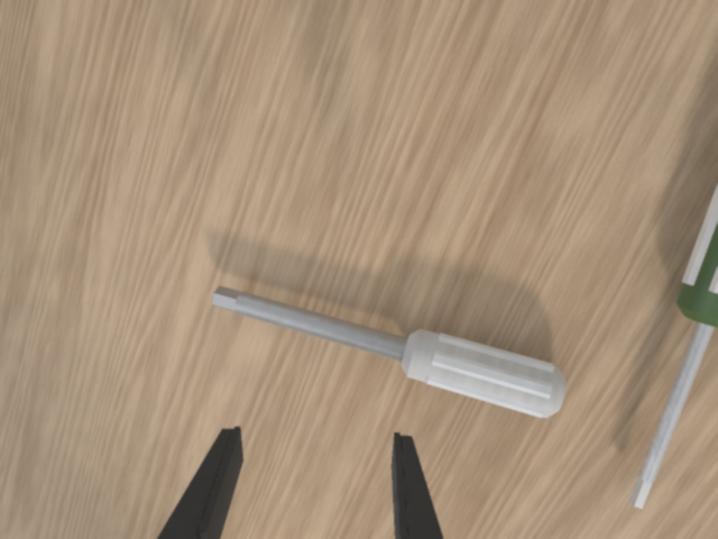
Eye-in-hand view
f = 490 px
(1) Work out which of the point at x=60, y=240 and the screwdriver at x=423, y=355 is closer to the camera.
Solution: Looks like the screwdriver at x=423, y=355.
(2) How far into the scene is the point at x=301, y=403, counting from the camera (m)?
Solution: Depth: 0.196 m.
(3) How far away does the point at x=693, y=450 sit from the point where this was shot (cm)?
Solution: 16.4 cm.
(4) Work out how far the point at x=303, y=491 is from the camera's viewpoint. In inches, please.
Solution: Looks like 8.0 in.
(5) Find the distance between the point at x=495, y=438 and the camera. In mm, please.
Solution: It's roughly 179 mm from the lens.
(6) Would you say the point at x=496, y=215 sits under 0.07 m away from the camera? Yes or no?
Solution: no
